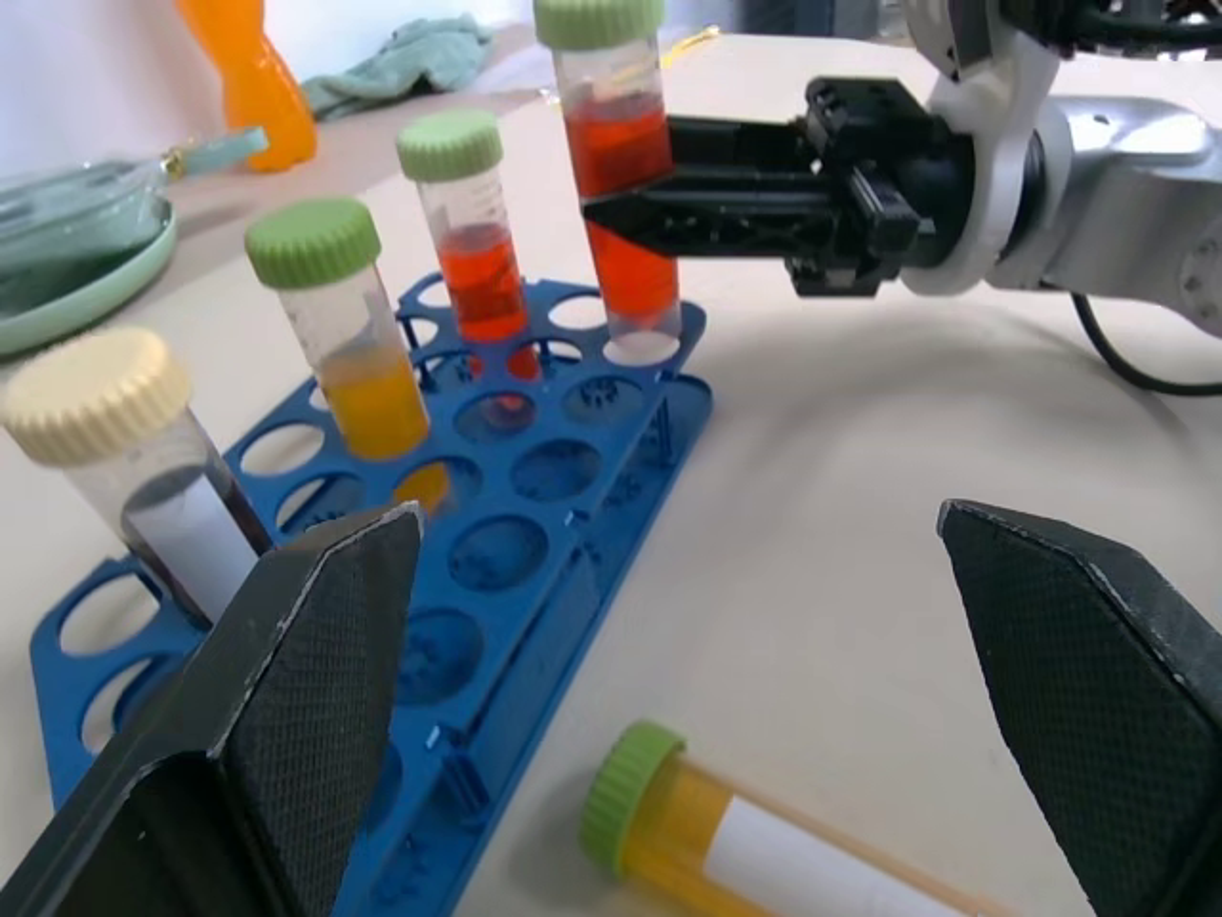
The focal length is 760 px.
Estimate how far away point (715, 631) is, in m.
0.233
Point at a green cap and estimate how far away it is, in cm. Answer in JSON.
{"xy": [312, 243], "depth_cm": 19.9}
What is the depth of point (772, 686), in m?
0.216
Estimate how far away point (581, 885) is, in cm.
18.3
